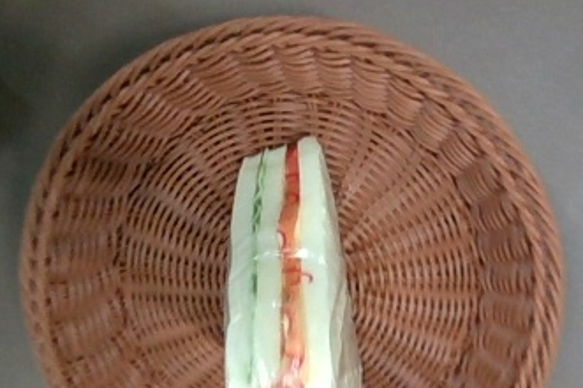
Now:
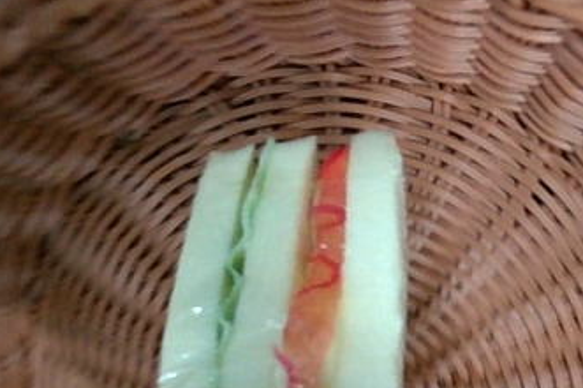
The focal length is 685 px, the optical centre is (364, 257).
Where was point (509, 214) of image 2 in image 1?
[361, 154]
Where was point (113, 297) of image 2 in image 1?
[164, 252]
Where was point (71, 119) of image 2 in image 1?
[124, 158]
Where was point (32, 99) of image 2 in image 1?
[105, 151]
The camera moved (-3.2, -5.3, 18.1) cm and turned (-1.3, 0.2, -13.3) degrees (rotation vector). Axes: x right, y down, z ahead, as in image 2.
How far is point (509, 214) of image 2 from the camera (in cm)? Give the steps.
Same point in image 1: (361, 154)
Lens distortion: small
With the camera's turn undone = (361, 154) rotated by (1.3, -0.2, 13.3) degrees = (384, 140)
Disparity in x = 384 - 509 = -125 px
Pixels from centre = 384 - 364 = 20 px
Depth = (focal length * move right - pixels from centre * move ahead) / disparity = (685 * (-3.2) - 20 * 18.1) / (-125) = (-2192 - 362) / (-125) = -2554 / (-125) = 20.4 cm
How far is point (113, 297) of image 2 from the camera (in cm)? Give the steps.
Same point in image 1: (164, 252)
Lens distortion: small
With the camera's turn undone = (164, 252) rotated by (1.3, -0.2, 13.3) degrees = (170, 190)
Disparity in y = 190 - 297 = -107 px
Pixels from centre = 190 - 257 = -67 px
Depth = (focal length * move down - pixels from centre * move ahead) / disparity = (685 * (-5.3) - (-67) * 18.1) / (-107) = (-3630.5 - (-1212.7)) / (-107) = -2417.8 / (-107) = 22.6 cm
